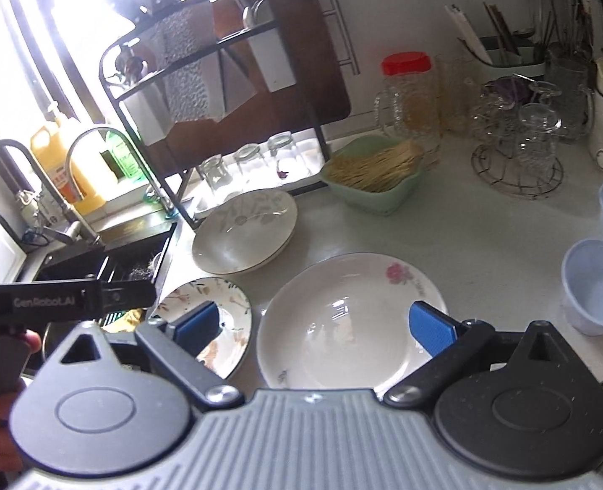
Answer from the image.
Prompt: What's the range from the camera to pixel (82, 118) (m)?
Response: The camera is 0.672 m from pixel (82, 118).

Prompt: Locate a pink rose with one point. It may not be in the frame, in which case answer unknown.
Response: (398, 273)

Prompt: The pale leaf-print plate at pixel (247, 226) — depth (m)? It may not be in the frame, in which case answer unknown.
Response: Around 0.523 m.

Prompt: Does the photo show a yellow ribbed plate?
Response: No.

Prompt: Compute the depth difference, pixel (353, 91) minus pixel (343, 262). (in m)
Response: Pixel (353, 91) is 0.177 m farther back.

